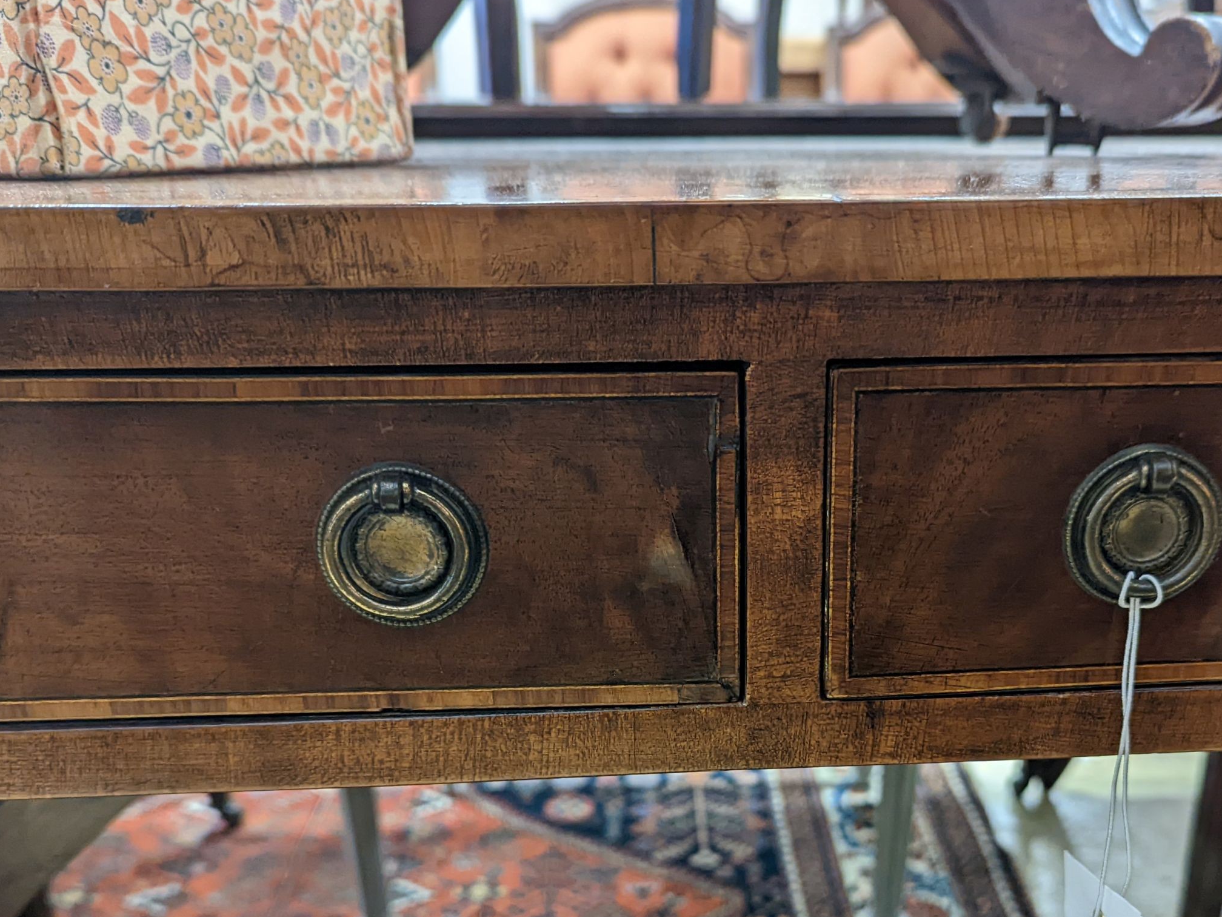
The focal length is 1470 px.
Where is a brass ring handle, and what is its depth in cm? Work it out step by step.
Pixel: (402, 545)
Edge pixels: (322, 516), (484, 574)
Apparent size = sqrt((484 - 322)^2 + (574 - 516)^2) = 172 px
Real size: about 4.0 cm
Depth = focal length * real size / apparent size = 1470 * 4.0 / 172 = 34.2 cm
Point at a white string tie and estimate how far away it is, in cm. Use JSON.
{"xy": [1119, 796], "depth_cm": 39.9}
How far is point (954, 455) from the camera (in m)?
0.347
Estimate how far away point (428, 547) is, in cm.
34.1
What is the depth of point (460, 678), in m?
0.359
